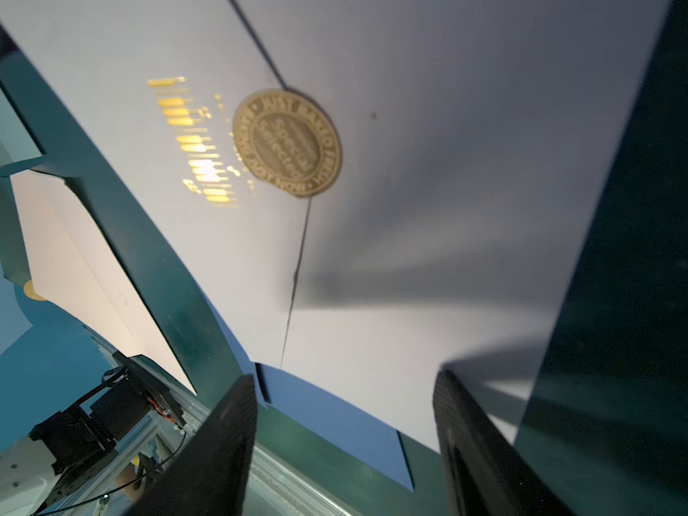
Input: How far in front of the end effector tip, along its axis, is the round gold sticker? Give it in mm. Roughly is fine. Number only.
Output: 18
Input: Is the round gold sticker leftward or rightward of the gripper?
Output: left
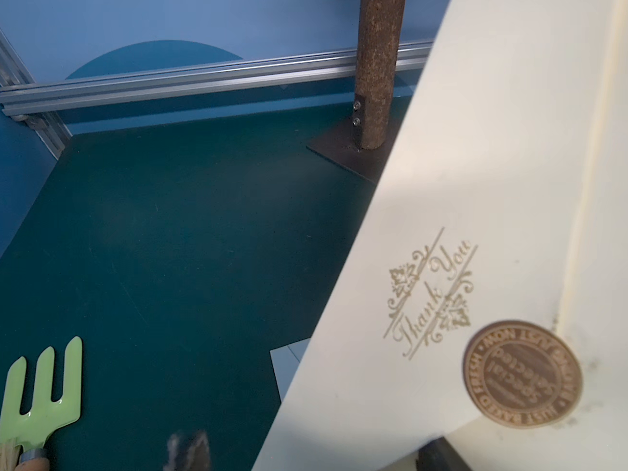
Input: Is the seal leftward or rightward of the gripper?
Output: right
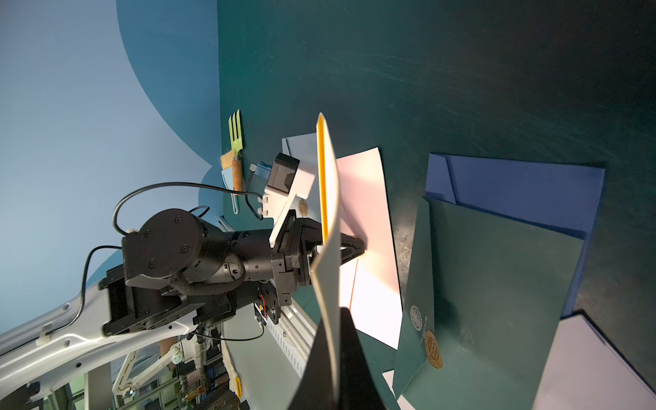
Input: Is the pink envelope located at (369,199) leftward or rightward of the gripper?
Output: right
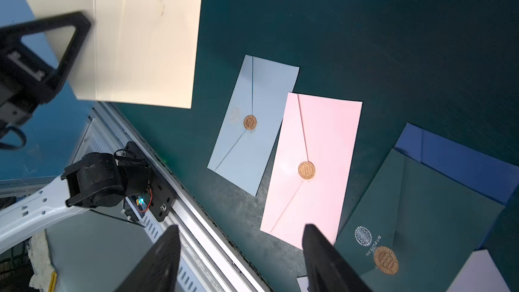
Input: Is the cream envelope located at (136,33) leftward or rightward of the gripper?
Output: left
